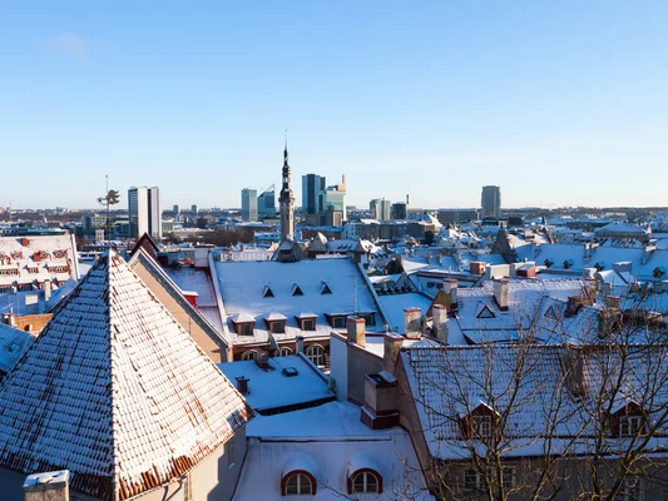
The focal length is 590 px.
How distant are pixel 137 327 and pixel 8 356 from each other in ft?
62.4

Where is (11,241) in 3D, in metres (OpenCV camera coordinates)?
(-31.49, -0.91, 57.54)

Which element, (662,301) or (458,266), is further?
(458,266)

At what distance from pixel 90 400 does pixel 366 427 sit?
9203 millimetres

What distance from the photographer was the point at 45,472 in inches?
459

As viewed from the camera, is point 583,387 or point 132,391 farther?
point 583,387

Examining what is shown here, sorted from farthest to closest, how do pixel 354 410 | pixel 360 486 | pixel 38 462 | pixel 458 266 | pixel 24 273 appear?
pixel 458 266, pixel 24 273, pixel 354 410, pixel 360 486, pixel 38 462

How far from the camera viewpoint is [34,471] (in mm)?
12530

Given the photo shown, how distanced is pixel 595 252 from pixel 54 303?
201 feet

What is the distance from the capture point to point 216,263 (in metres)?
38.6

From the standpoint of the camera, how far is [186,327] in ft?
99.7

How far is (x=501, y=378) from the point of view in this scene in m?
18.1

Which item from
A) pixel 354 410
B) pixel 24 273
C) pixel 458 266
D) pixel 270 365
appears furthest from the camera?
pixel 458 266

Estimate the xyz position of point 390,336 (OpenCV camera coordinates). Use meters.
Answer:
(1.88, 2.87, 19.84)

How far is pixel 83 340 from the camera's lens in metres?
13.8

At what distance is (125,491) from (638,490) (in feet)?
45.0

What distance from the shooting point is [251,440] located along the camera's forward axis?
17.4 meters

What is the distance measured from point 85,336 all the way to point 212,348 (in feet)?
59.1

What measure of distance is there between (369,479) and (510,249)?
2462 inches

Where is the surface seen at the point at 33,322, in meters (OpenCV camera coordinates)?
(-18.75, 4.50, 36.71)

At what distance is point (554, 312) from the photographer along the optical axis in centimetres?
3102

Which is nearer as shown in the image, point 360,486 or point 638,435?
point 638,435

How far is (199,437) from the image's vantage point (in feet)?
46.2
